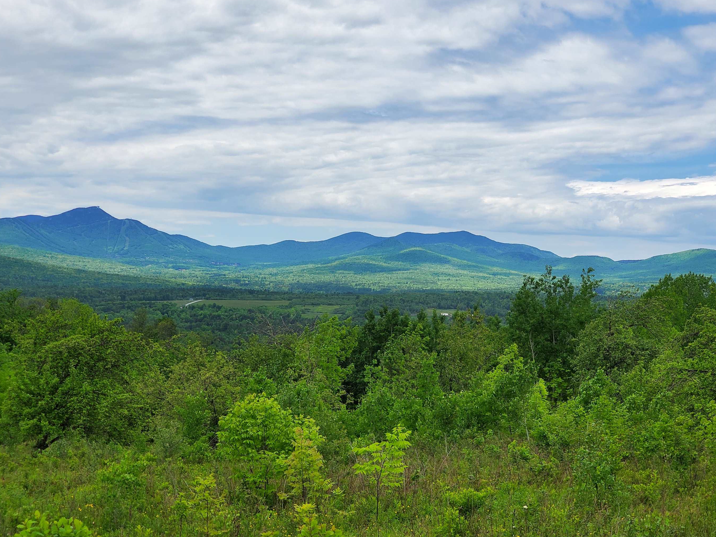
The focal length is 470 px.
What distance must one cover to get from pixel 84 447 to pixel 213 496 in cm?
1150

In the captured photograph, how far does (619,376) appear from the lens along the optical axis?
25.1 metres

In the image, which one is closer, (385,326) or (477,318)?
(385,326)

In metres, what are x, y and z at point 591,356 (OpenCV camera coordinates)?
(14.93, 5.66, 29.35)

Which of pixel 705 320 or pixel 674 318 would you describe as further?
pixel 674 318

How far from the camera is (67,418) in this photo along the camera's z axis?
21925 mm

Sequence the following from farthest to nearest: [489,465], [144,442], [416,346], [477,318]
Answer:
1. [477,318]
2. [416,346]
3. [144,442]
4. [489,465]

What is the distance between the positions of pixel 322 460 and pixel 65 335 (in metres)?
22.7

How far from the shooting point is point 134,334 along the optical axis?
26.9m

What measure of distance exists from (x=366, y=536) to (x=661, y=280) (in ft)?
197

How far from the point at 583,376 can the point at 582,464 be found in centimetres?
2169

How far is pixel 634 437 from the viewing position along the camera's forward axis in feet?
38.0

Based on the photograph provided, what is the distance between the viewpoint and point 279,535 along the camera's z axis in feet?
21.2

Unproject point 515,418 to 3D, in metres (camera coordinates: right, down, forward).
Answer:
(5.57, 5.31, 16.31)

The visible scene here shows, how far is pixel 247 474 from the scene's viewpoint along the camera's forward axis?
9.66 meters

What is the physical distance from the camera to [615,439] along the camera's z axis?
10965mm

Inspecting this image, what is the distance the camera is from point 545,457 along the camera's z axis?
37.9 feet

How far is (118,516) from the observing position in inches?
360

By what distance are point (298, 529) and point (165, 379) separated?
30.3 meters

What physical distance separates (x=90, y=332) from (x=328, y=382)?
17575 mm

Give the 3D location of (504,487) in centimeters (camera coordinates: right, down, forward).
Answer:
(296, 444, 934)

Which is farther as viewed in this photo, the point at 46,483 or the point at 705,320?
the point at 705,320

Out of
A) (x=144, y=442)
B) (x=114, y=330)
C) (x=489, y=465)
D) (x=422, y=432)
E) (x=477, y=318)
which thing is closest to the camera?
(x=489, y=465)
